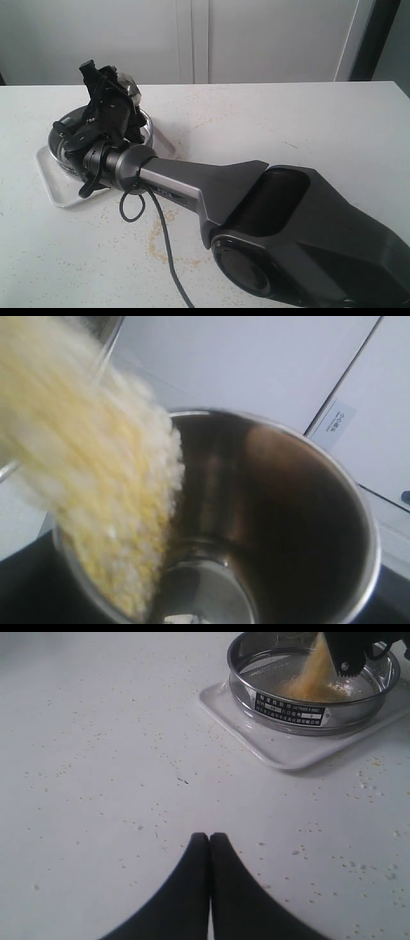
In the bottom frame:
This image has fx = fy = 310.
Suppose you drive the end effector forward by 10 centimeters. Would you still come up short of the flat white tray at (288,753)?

Yes.

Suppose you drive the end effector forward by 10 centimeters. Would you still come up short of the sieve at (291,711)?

Yes.

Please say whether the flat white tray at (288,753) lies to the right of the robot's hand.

Yes.

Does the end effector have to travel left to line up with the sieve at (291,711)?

No.

